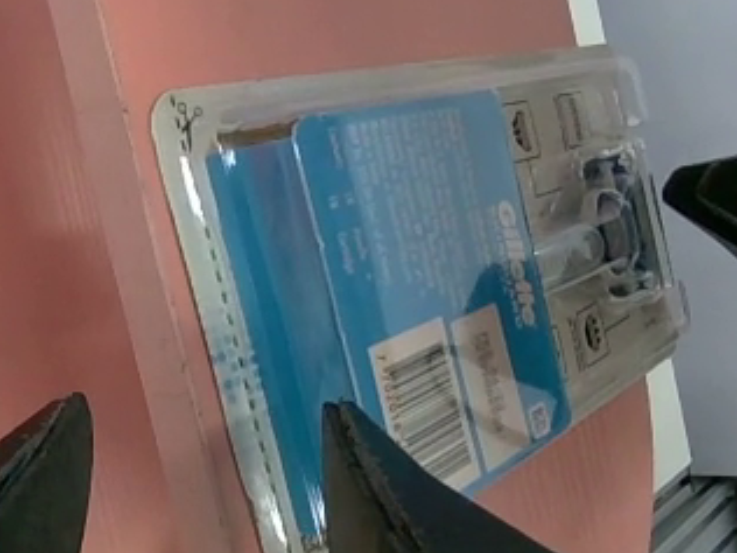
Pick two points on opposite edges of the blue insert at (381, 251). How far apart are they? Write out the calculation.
Actual size: about 8.0 cm
Edge pixels: (346, 109), (434, 462)
Size in pixels = sqrt((434 - 346)^2 + (462 - 109)^2) = 364 px
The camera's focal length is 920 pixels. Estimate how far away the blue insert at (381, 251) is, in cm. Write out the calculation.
Distance = focal length * actual size / size in pixels = 920 * 8.0 / 364 = 20.2 cm
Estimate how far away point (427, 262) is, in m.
0.210
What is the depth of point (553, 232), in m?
0.252
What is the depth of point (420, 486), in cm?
10.3
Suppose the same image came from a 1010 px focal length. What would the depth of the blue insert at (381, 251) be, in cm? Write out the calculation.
Distance = focal length * actual size / size in pixels = 1010 * 8.0 / 364 = 22.2 cm
